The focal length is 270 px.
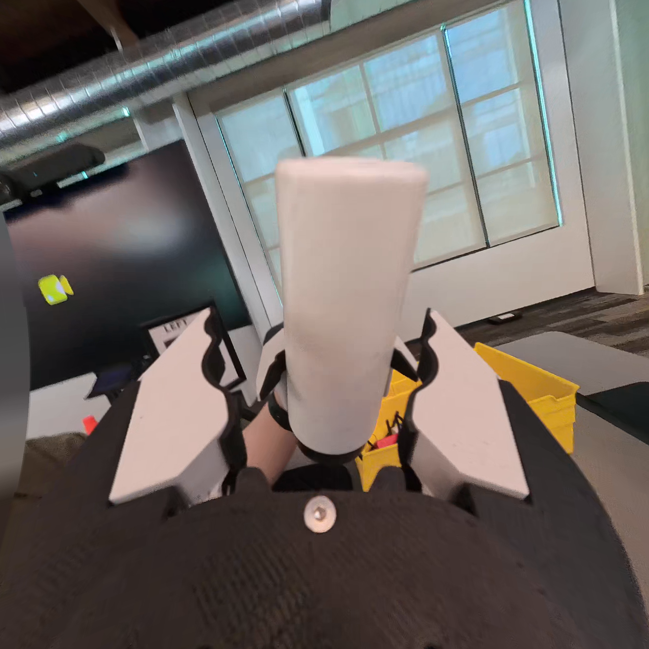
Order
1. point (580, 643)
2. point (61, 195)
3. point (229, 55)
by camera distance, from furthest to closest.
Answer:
1. point (229, 55)
2. point (61, 195)
3. point (580, 643)

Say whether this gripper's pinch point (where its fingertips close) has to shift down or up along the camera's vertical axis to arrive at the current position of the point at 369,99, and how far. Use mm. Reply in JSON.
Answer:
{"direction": "up", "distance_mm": 2150}

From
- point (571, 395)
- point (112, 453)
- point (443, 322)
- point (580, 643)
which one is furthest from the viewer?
point (571, 395)

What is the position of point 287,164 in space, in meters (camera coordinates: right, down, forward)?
(-0.016, -0.070, 0.118)

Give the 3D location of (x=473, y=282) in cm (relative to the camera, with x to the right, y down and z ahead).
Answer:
(155.4, -44.0, 284.8)

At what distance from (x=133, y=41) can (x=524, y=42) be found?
3.343m

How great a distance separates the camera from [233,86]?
99.28 inches

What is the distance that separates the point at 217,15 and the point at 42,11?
1342 millimetres

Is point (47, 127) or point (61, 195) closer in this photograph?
point (61, 195)

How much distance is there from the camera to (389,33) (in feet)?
8.042

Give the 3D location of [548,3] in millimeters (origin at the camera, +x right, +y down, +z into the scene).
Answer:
(1938, -2785, 2360)

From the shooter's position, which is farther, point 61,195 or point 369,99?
point 369,99

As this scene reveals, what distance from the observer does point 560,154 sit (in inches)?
101.96

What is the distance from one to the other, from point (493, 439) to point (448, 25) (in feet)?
12.519

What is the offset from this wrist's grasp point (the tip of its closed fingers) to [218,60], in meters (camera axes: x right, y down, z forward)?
(-0.757, -1.876, 1.796)

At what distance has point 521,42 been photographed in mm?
2483

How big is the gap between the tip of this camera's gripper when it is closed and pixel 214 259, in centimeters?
141.8

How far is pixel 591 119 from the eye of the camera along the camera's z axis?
236.8 cm

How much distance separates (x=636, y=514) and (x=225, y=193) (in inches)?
126.38

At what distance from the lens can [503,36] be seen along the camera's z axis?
2481 mm

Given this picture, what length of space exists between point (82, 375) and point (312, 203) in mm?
2033

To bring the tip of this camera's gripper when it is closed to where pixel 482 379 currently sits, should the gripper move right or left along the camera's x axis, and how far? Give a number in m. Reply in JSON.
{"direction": "right", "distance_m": 0.051}

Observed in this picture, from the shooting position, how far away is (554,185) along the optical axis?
265.7 cm

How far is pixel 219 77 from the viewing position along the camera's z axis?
2.481 meters

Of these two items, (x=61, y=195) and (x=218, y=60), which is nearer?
(x=61, y=195)

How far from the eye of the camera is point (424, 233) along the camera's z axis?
283.1 centimetres

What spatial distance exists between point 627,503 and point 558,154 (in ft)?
11.457
